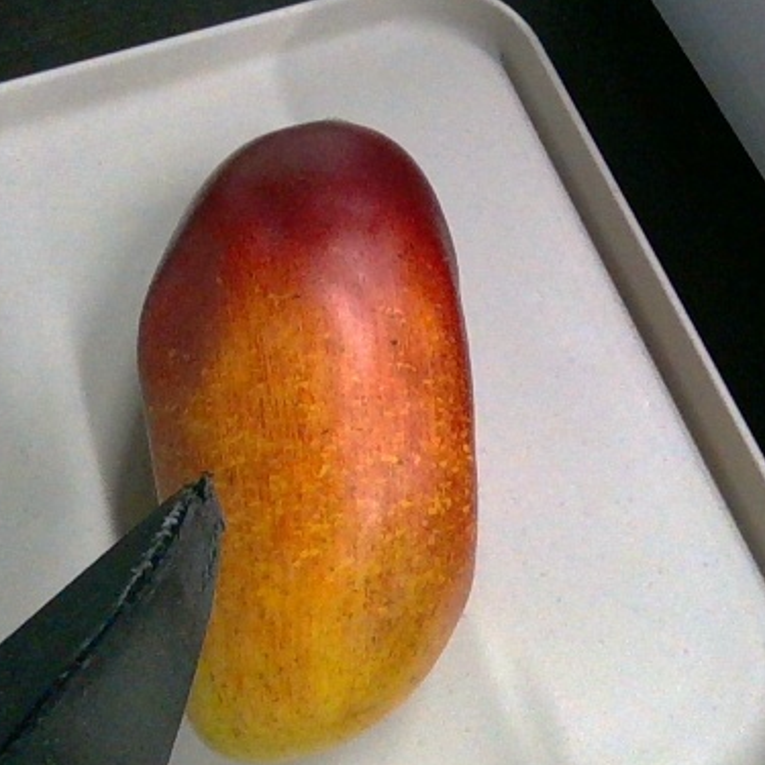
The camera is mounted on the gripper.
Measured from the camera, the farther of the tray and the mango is the tray.
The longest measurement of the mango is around 109 mm.
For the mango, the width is 55 mm.
